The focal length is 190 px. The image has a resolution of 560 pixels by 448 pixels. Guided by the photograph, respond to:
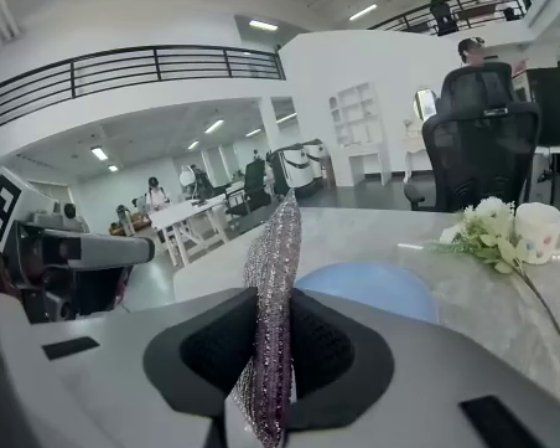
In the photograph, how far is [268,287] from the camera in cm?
10.3

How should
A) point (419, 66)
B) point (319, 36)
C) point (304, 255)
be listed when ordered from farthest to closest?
point (319, 36) > point (419, 66) > point (304, 255)

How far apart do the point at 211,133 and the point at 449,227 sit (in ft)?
15.409

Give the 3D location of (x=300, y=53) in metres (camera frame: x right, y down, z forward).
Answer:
(0.489, -3.725, 3.168)

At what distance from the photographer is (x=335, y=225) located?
0.638 m

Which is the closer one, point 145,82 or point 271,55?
point 145,82

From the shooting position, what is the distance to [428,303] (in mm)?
243

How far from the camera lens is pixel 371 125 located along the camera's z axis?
3021 mm

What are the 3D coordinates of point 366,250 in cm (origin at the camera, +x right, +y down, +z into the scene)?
(21.9, 7.0, 46.1)

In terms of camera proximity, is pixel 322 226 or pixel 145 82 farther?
pixel 145 82

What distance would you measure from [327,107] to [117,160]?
189.71 inches

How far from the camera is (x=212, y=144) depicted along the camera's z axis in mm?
4184

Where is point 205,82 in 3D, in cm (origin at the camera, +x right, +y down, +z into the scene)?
(-138.1, -255.8, 271.7)

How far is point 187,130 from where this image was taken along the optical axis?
375.7 cm

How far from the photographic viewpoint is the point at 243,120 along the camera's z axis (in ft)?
13.579

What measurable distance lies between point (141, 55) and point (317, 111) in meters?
3.631

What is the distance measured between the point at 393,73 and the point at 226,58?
325.7 centimetres

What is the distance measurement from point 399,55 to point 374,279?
3.877m

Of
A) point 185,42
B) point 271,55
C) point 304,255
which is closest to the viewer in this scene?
point 304,255

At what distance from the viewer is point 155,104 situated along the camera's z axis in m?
2.320

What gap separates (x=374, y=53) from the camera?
2343 mm

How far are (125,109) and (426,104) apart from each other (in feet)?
15.946

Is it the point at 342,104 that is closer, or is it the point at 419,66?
the point at 419,66
